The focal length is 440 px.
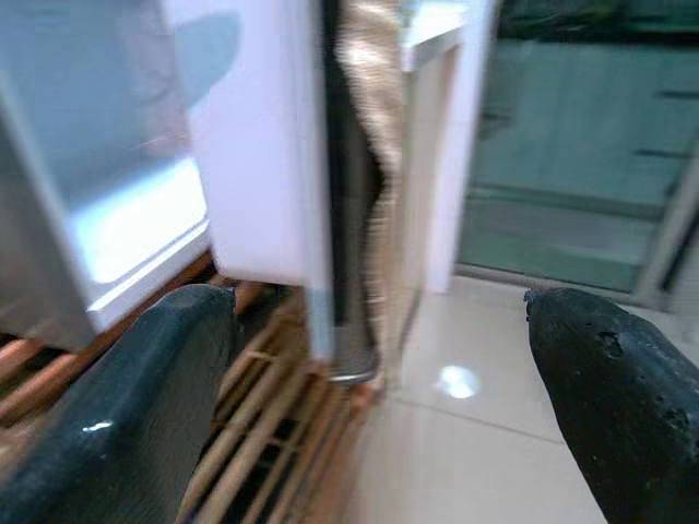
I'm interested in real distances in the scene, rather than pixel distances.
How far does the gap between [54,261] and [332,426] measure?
669 mm

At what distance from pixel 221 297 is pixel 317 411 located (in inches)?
27.78

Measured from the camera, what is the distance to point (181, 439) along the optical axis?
0.237 feet

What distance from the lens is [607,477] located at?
0.237 feet

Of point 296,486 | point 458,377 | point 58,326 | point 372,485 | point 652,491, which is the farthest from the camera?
point 458,377

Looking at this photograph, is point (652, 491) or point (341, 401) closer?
point (652, 491)

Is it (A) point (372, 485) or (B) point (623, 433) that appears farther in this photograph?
(A) point (372, 485)

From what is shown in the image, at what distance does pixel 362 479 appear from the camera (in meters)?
0.892

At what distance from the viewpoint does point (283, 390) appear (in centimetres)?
58.9

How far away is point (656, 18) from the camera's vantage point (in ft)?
3.299

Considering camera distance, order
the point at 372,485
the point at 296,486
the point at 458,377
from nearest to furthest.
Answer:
the point at 296,486
the point at 372,485
the point at 458,377

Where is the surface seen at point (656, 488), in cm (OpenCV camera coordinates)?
(4.4, 3.3, 6.2)

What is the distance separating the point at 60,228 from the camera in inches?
11.46

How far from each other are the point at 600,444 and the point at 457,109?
3.846 ft

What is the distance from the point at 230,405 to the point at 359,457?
1.670 feet

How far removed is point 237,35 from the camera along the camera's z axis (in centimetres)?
24.9

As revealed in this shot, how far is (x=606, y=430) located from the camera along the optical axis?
72 millimetres

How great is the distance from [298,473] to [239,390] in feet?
0.757

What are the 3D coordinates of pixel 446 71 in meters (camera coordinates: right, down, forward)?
(0.229, -0.430, 1.027)

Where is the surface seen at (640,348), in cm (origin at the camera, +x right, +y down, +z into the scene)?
(4.5, 1.4, 6.8)

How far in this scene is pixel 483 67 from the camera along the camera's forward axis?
1089 millimetres

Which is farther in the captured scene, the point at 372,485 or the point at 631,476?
the point at 372,485
